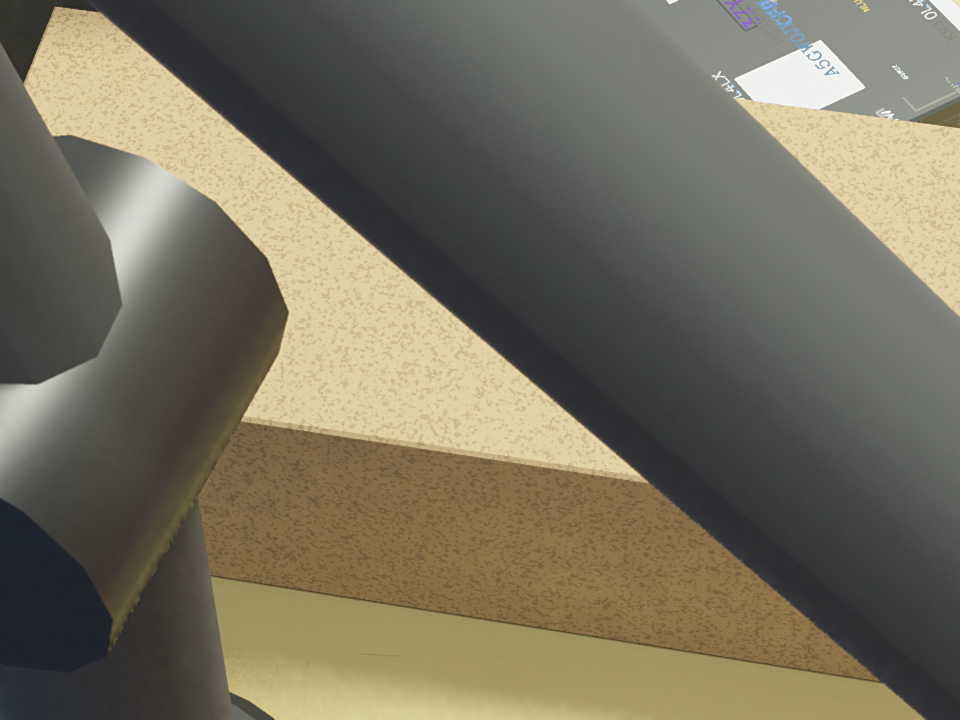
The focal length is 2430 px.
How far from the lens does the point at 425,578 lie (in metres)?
0.526

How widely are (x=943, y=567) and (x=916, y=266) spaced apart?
23.1 centimetres

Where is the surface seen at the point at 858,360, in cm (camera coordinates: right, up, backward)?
(4.4, 0.0, -28.0)

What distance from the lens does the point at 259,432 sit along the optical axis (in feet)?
1.616

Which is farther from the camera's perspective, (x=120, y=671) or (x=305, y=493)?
(x=305, y=493)

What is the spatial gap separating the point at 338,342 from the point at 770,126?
0.366 ft

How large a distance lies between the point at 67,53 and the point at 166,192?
0.699 ft

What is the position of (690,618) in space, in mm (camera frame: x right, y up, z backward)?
(45, -55, -519)

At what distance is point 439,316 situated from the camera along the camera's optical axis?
506 mm

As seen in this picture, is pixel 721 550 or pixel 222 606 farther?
pixel 222 606

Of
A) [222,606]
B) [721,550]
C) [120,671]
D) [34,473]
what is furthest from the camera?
[222,606]

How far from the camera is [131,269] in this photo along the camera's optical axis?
341 millimetres

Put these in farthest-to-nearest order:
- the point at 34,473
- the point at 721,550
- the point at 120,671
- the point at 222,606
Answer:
the point at 222,606
the point at 721,550
the point at 120,671
the point at 34,473

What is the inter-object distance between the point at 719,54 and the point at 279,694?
19.7cm

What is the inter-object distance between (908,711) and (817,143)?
12.5 centimetres

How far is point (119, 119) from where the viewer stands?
53.9 centimetres

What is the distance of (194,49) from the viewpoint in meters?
0.256

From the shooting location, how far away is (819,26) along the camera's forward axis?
61.0cm

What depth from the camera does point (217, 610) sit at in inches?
21.14

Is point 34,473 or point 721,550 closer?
point 34,473

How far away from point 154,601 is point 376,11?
0.483ft

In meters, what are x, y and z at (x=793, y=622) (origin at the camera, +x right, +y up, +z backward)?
(0.066, -0.055, -0.513)

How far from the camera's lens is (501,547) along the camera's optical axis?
1.675ft
